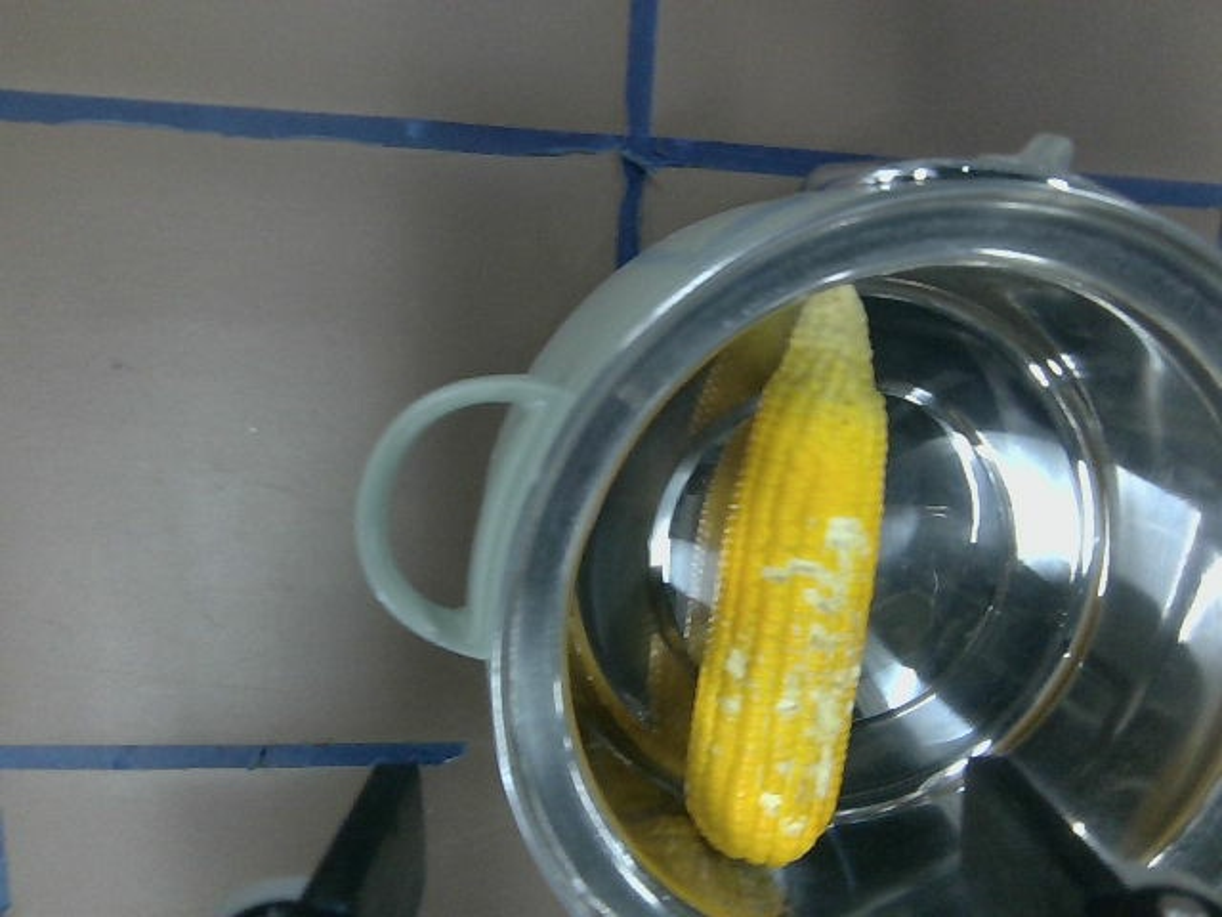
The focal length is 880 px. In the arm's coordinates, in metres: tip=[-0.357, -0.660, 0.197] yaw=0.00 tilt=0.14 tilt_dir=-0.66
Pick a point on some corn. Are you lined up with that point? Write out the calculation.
Corn: pixel (799, 543)
Going straight down, the gripper lands at: (603, 541)
Gap right in the image ≈ 0.057 m
Gap up in the image ≈ 0.010 m
Image right, in the arm's axes = (cos(yaw), sin(yaw)) = (cos(0.00), sin(0.00)) = (1.000, 0.000)
Image up, in the arm's axes = (-sin(yaw), cos(yaw)) = (0.000, 1.000)
Move = gap right · image right + gap up · image up = 0.057 · (1.000, 0.000) + 0.010 · (0.000, 1.000) = (0.057, 0.010) m
Target = tip + move = (-0.357, -0.660) + (0.057, 0.010) = (-0.300, -0.650) m
Length of the move = √(0.057² + 0.010²) = 0.058 m
Lined up (within 0.02 m)? 0.058 ≥ 0.02, so no
